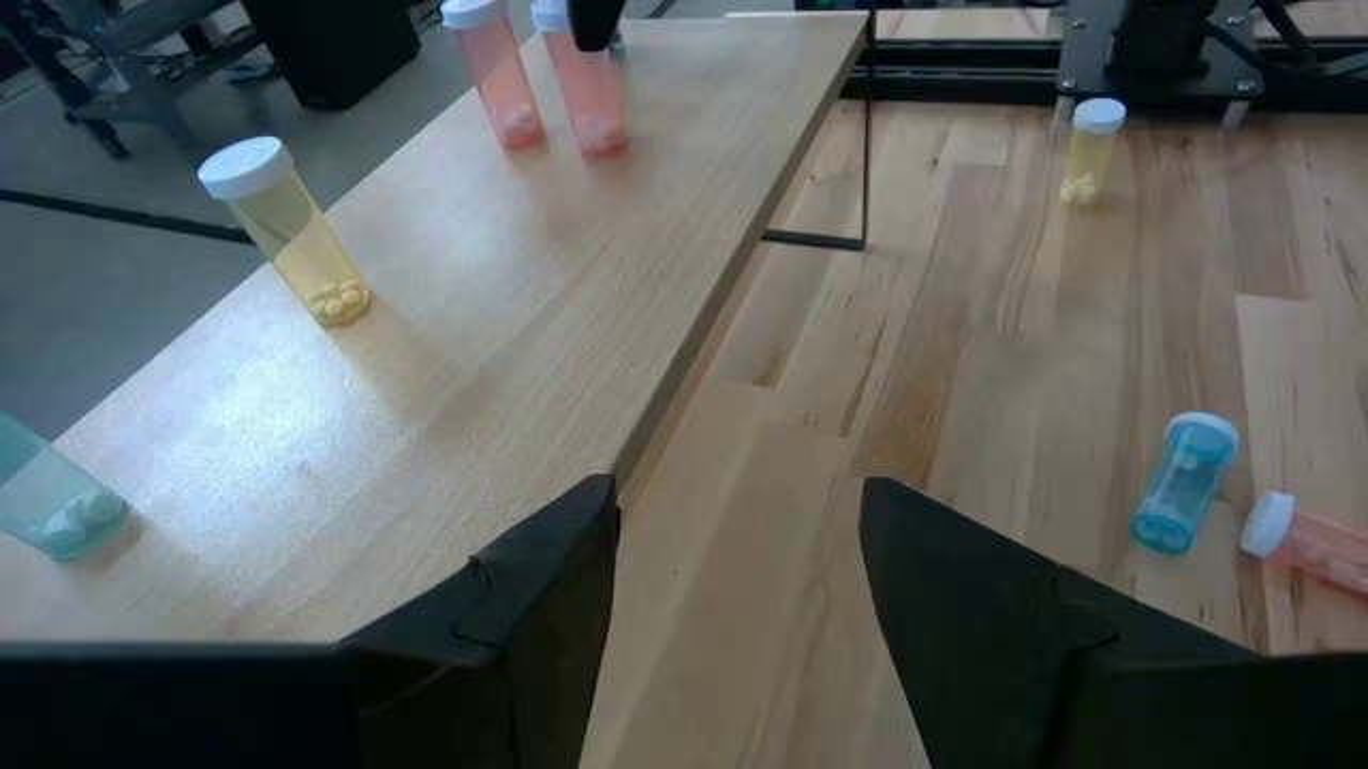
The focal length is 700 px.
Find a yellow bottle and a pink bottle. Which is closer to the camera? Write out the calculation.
Yellow bottle: pixel (289, 227), depth ≈ 22.7 cm
Pink bottle: pixel (492, 69), depth ≈ 30.0 cm
Depths: 22.7 < 30.0
Closer to the camera: yellow bottle
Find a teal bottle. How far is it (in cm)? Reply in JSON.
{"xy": [45, 496], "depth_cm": 18.8}
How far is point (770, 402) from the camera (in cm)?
38.5
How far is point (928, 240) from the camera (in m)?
0.450
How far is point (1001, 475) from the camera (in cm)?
32.9
